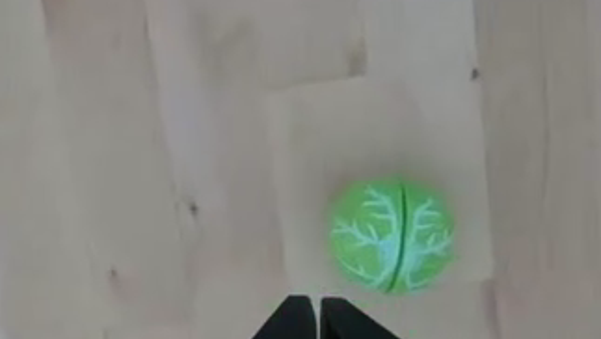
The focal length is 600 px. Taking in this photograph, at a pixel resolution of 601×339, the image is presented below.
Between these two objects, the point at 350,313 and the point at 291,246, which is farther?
the point at 291,246

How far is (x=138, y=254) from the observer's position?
0.917ft

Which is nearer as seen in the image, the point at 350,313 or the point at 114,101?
the point at 350,313

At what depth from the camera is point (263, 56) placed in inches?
10.70

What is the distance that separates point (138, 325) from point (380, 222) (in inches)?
5.14

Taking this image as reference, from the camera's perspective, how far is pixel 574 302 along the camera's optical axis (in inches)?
10.86

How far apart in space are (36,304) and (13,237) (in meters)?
0.035

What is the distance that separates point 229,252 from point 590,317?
168 millimetres

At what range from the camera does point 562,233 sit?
27.4 cm

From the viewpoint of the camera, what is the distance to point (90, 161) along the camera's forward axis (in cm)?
27.7

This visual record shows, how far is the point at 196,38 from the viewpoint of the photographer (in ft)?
0.892

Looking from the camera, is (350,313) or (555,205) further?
(555,205)

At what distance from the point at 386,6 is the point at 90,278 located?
184 mm

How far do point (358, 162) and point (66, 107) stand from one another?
0.137 m

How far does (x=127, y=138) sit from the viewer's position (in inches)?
10.86

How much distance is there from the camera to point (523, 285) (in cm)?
27.6

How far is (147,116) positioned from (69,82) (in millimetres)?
39

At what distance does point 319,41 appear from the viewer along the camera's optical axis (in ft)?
0.888

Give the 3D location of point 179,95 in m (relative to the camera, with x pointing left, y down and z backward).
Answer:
(0.055, -0.033, -0.274)

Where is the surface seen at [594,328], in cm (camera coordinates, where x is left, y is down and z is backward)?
(-13.4, 7.3, -27.6)

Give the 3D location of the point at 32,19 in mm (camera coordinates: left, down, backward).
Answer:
(122, -68, -273)
